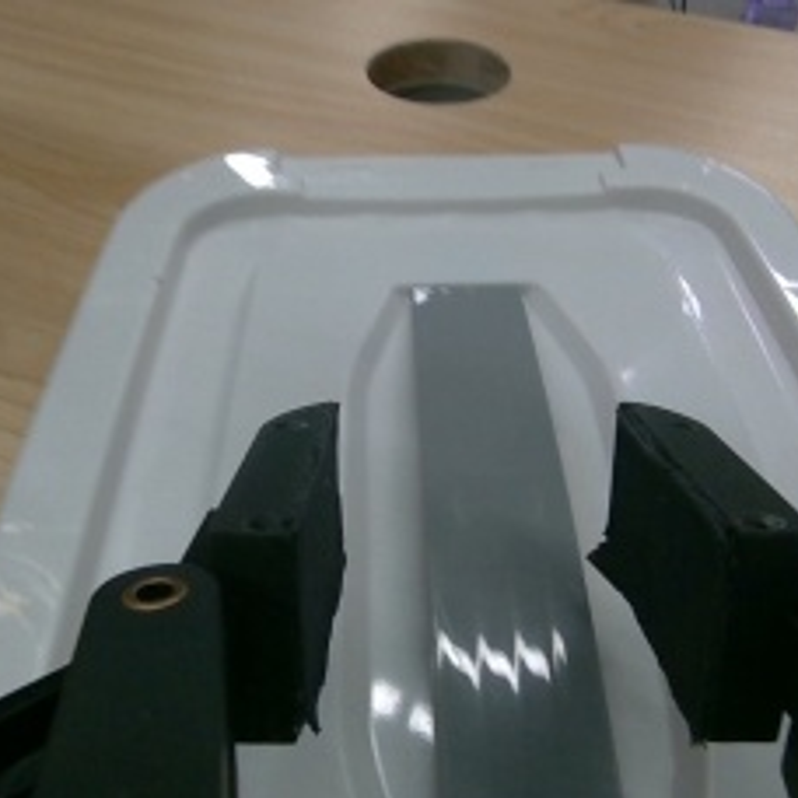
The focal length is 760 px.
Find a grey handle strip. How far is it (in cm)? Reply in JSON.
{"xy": [526, 761], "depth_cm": 10.7}
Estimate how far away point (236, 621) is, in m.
0.073
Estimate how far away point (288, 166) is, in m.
0.214
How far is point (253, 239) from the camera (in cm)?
19.8
